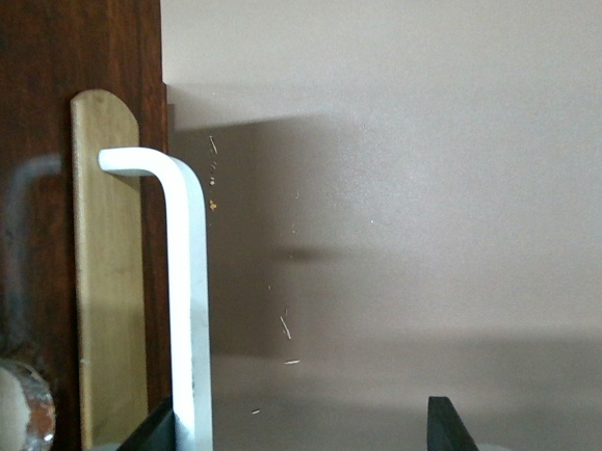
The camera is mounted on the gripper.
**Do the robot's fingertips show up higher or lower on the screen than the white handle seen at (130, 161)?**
In the image, the robot's fingertips appear lower than the white handle seen at (130, 161).

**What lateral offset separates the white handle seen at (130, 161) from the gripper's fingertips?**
6.0 centimetres left, approximately.

